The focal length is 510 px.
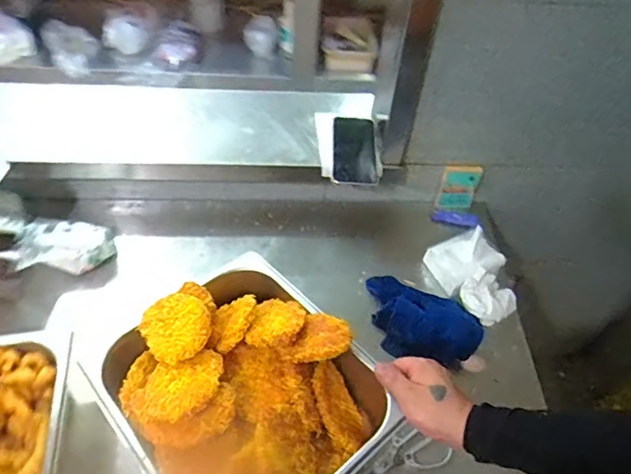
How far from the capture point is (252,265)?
727mm

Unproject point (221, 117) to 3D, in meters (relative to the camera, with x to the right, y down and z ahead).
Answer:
(-0.172, -0.219, 0.954)

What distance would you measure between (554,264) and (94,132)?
105.6 cm

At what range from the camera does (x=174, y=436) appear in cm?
53.0

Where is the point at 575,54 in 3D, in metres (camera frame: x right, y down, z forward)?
(0.396, -0.278, 0.765)

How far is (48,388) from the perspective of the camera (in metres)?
0.667

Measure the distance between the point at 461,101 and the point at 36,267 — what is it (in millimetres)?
725

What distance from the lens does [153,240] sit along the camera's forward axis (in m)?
0.908

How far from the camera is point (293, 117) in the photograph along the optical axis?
95.8 centimetres

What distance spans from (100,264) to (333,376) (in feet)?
1.457

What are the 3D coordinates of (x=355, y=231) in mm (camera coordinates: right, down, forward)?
(77, -10, 968)

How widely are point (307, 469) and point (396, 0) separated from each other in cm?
203.3

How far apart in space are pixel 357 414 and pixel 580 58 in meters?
0.626

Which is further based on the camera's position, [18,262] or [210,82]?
[210,82]

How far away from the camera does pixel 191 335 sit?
0.591 meters

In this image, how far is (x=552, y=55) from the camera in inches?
29.85

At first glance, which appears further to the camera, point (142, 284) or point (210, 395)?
point (142, 284)

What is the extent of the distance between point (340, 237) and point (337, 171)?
13.9 cm

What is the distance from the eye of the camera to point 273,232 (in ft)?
3.019

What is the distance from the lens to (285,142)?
0.920 metres

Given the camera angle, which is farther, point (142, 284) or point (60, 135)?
point (60, 135)

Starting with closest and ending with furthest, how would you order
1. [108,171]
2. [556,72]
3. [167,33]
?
[556,72]
[108,171]
[167,33]

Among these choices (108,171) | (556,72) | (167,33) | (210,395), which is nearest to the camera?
(210,395)
